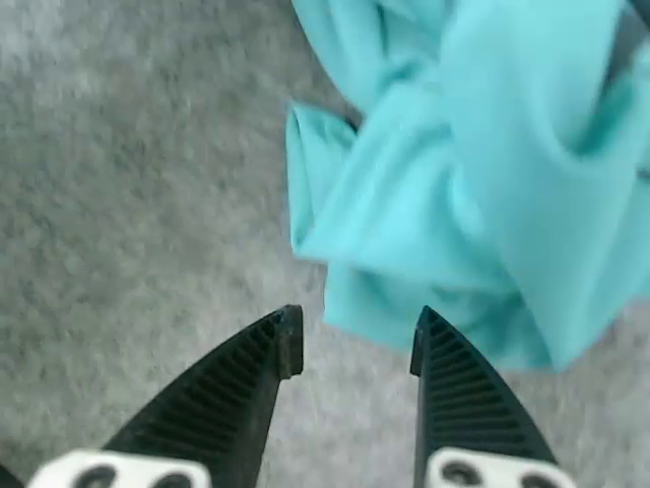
<question>the camera and the surface at (362, 167) more than 80mm apart?</question>
<answer>yes</answer>
<question>the depth at the surface at (466, 407)?</question>
<answer>92mm</answer>
<question>Tell me if the surface at (225, 309) is farther away than the surface at (122, 96).</question>
<answer>yes</answer>
